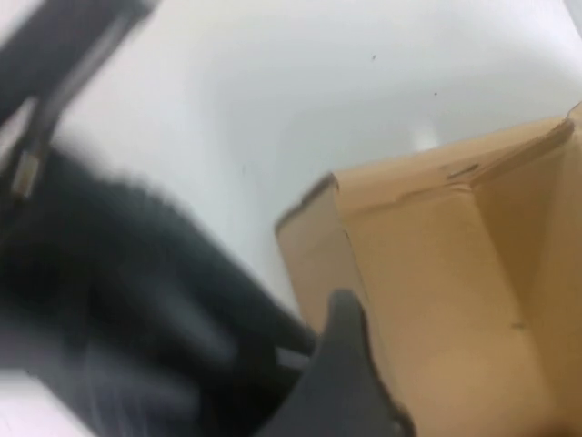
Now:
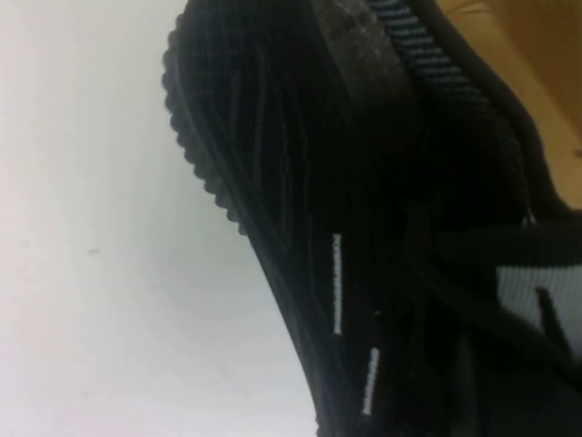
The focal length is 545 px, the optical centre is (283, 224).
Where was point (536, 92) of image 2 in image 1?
[500, 264]
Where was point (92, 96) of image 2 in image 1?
[144, 173]
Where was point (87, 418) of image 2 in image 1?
out of view
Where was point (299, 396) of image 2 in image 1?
out of view
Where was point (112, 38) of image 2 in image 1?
[172, 124]
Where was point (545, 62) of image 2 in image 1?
[513, 245]
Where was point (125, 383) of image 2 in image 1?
out of view
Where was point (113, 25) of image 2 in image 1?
[175, 113]
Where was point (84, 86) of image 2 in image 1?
[139, 161]
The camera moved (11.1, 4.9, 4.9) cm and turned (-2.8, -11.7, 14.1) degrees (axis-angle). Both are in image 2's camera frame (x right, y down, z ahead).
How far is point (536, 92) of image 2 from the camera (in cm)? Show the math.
Same point in image 1: (500, 264)
Lens distortion: small
With the camera's turn undone = (500, 264) rotated by (2.8, 11.7, -14.1) degrees = (642, 166)
Disparity in x = 642 - 536 = 106 px
Pixels from centre = 642 - 283 = 359 px
Depth = (focal length * move right - pixels from centre * move ahead) / disparity = (545 * 11.1 - 359 * 4.9) / 106 = (6049.5 - 1759.1) / 106 = 4290.4 / 106 = 40.5 cm
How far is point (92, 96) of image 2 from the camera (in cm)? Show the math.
Same point in image 1: (144, 173)
Lens distortion: small
With the camera's turn undone = (144, 173) rotated by (2.8, 11.7, -14.1) degrees = (246, 169)
Disparity in x = 246 - 92 = 154 px
Pixels from centre = 246 - 283 = -37 px
Depth = (focal length * move right - pixels from centre * move ahead) / disparity = (545 * 11.1 - (-37) * 4.9) / 154 = (6049.5 - (-181.3)) / 154 = 6230.8 / 154 = 40.5 cm
